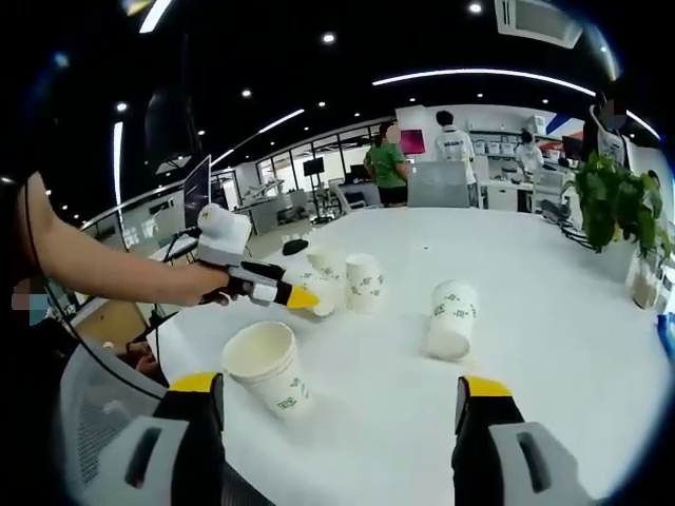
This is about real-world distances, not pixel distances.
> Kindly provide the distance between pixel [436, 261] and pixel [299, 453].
Somewhere around 46.7 centimetres.
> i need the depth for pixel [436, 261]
The depth is 48.6 centimetres.
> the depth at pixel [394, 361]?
25.8 centimetres or so.
